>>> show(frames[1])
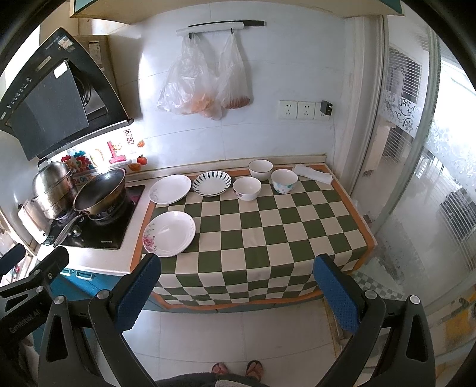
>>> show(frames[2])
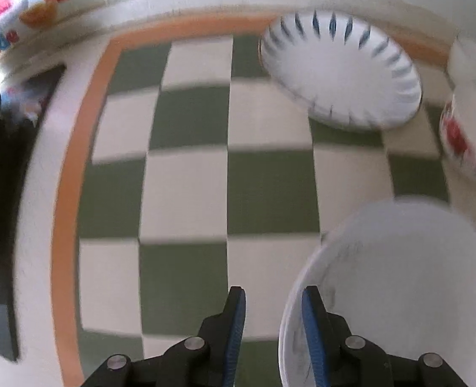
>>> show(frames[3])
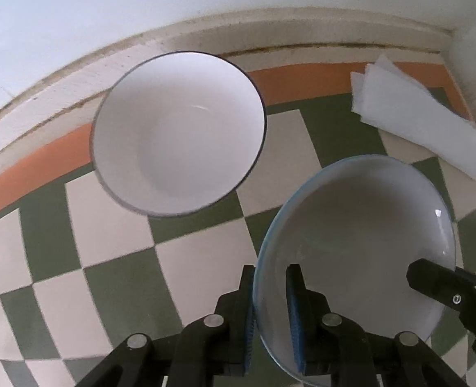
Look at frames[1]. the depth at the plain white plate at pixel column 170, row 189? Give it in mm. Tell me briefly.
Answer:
It's 849 mm away.
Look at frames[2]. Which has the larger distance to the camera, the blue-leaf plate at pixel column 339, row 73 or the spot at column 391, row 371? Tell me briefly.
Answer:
The blue-leaf plate at pixel column 339, row 73.
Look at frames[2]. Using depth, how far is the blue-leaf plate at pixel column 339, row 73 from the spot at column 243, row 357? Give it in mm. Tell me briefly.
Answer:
They're about 303 mm apart.
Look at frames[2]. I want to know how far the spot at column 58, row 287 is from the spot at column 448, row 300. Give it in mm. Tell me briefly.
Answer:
Around 374 mm.
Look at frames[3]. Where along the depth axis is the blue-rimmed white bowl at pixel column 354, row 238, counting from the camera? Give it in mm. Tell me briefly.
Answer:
About 135 mm from the camera.
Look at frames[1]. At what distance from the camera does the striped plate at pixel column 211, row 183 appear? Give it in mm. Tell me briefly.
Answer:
It's 858 mm away.
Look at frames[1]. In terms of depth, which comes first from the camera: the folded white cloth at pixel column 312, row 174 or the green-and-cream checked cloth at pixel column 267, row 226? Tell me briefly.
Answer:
The green-and-cream checked cloth, I think.
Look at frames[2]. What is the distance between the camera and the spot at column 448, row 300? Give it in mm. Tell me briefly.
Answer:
Approximately 161 mm.
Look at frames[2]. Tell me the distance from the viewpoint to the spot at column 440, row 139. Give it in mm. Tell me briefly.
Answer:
It's about 229 mm away.
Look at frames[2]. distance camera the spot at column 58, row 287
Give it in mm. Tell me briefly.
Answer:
Approximately 202 mm.
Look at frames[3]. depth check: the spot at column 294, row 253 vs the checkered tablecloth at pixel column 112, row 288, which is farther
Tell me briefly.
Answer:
The checkered tablecloth at pixel column 112, row 288 is deeper.
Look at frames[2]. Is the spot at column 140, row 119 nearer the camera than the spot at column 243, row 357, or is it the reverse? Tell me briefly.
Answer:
Closer: the spot at column 243, row 357
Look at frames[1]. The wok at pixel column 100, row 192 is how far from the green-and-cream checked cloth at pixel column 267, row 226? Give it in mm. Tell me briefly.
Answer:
About 832 mm.
